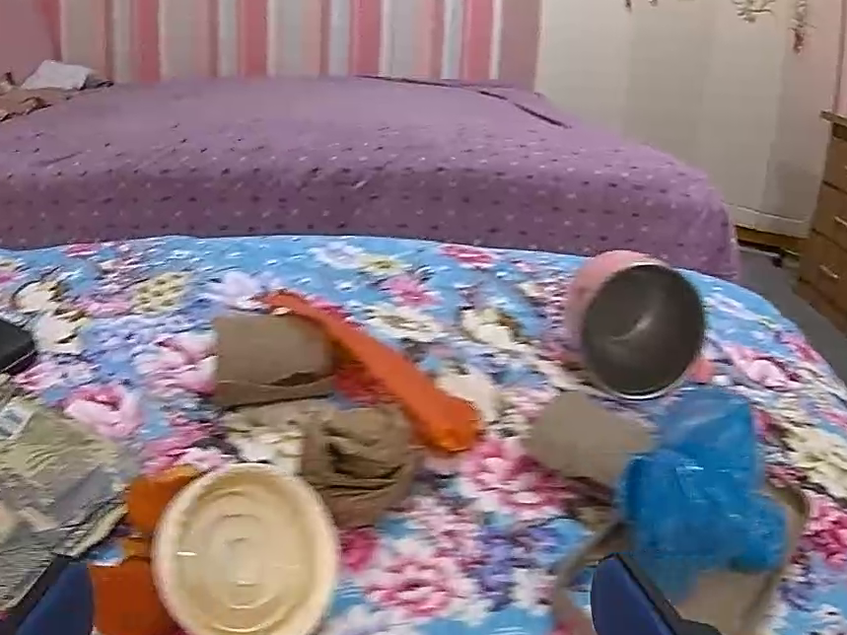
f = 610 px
Claim one: the long orange strip sits left of the pink mug. Claim two: the long orange strip sits right of the pink mug. Which claim is false, the first claim or the second claim? The second claim
Which way does the pink mug slide in the picture if it's pulled toward the round cream lid, right or left? Left
Is it false that the round cream lid sits left of the photo's centre? No
Taking image rows numbered from the bottom, is the row of the round cream lid minus the row of the cardboard tube positive or negative? Negative
Where, left or right, would the cardboard tube be in a left-right mirrored copy of the picture? Right
